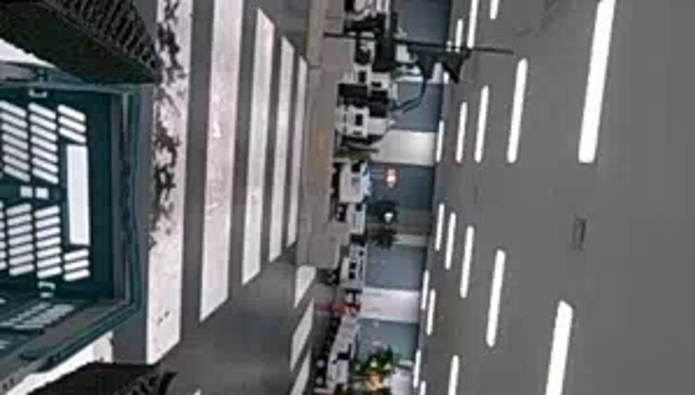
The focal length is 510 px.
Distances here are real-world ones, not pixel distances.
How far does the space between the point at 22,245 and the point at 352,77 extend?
895.1 cm

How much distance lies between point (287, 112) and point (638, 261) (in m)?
3.593

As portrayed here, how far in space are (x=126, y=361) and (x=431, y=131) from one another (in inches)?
478.10

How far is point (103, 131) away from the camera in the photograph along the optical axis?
426 millimetres

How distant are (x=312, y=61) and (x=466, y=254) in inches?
171.37

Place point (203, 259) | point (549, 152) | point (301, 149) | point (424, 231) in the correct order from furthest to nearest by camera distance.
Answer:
point (424, 231)
point (301, 149)
point (549, 152)
point (203, 259)

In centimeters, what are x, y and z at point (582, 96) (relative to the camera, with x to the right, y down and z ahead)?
(199.9, -86.1, 432.8)

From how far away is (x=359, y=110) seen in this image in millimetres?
9255

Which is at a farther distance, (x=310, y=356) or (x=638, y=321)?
(x=310, y=356)

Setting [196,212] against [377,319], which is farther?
[377,319]

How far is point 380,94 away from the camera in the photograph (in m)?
9.894

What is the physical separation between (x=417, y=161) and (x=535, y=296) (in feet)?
29.890

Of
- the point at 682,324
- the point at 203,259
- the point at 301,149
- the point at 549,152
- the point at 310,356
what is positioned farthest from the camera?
the point at 310,356

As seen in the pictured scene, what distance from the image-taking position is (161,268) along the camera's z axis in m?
2.598

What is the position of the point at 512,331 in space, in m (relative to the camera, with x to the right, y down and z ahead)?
(1.878, 1.525, 5.664)

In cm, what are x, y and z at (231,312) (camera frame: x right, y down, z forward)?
(-90.7, 90.0, 389.3)

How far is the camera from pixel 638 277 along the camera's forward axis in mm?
3050

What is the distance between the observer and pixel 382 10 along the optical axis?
900.1cm

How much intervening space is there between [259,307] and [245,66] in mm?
2292

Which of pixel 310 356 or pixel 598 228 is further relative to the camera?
pixel 310 356

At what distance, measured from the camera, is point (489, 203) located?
24.885 feet

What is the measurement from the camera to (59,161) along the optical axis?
434 millimetres

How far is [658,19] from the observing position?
10.349ft
